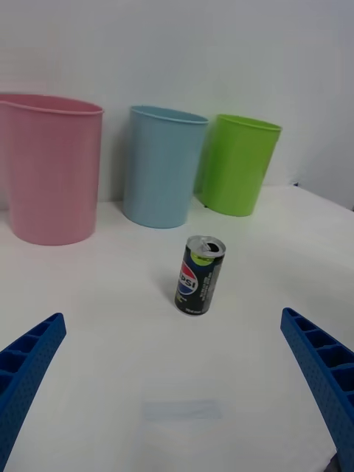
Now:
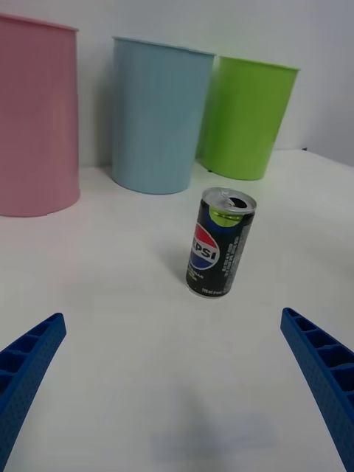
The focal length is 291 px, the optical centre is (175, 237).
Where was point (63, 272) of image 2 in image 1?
[83, 291]
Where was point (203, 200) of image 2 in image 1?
[186, 246]
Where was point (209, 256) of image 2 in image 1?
[190, 285]
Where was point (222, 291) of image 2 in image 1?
[201, 311]
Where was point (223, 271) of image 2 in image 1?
[201, 296]
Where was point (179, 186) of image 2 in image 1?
[177, 221]
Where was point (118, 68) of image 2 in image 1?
[132, 131]
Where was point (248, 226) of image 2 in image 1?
[219, 265]
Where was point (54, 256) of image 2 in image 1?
[77, 278]
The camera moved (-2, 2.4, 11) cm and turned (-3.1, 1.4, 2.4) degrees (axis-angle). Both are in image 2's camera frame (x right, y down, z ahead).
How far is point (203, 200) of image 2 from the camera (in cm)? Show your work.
Match in image 1: (186, 246)
Lens distortion: small
Corrected for the turn = (186, 246) rotated by (3.1, -1.4, -2.4) degrees = (179, 230)
Parallax in y = 230 - 200 = 30 px
Pixels from centre = 230 - 237 = -7 px
Depth = (focal length * move down - pixels from centre * move ahead) / parallax = (291 * 2.4 - (-7) * 11) / 30 = (698.4 - (-77)) / 30 = 775.4 / 30 = 25.8 cm
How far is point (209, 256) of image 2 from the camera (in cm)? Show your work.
Match in image 1: (190, 285)
Lens distortion: small
Corrected for the turn = (190, 285) rotated by (3.1, -1.4, -2.4) degrees = (184, 268)
Parallax in x = 184 - 209 = -25 px
Pixels from centre = 184 - 175 = 9 px
Depth = (focal length * move right - pixels from centre * move ahead) / parallax = (291 * (-2) - 9 * 11) / (-25) = (-582 - 99) / (-25) = -681 / (-25) = 27.2 cm
